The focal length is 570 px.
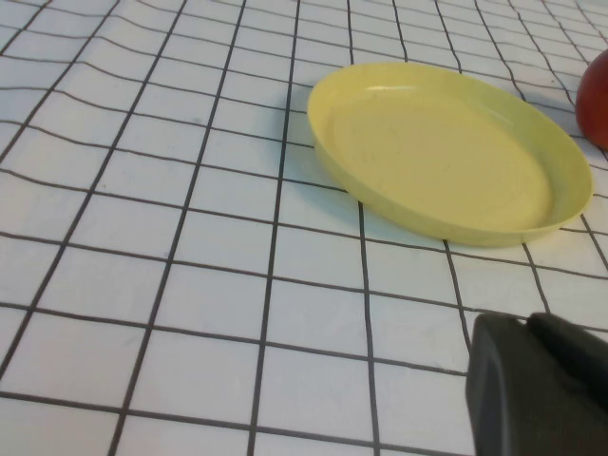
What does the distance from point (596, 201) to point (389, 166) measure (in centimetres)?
13.8

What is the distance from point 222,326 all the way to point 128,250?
0.063m

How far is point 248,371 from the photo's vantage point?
0.240m

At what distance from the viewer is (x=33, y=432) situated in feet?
0.680

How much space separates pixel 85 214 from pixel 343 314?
13.8 centimetres

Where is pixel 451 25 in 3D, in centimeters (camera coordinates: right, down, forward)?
(14.6, -20.4, 55.9)

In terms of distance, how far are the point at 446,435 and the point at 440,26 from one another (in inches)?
16.93

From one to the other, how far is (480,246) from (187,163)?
173 mm

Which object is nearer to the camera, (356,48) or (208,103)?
(208,103)

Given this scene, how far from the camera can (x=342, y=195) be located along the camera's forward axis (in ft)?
1.102

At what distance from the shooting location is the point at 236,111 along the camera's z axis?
381 mm

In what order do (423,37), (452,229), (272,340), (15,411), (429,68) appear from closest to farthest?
(15,411), (272,340), (452,229), (429,68), (423,37)

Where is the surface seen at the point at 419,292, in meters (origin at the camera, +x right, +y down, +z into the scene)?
(0.060, 0.029, 0.291)

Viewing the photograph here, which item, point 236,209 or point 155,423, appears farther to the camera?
point 236,209

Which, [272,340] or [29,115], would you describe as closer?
[272,340]

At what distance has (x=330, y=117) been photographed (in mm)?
389

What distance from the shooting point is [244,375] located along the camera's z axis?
238mm

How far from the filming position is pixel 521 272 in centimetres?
31.5

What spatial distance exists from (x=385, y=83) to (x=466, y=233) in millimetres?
166

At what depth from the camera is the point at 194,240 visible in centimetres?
28.9

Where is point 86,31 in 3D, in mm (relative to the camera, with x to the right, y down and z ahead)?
(-156, -149, 423)

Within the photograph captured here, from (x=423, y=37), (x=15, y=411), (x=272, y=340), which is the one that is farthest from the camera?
(x=423, y=37)

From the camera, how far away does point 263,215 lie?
312 millimetres
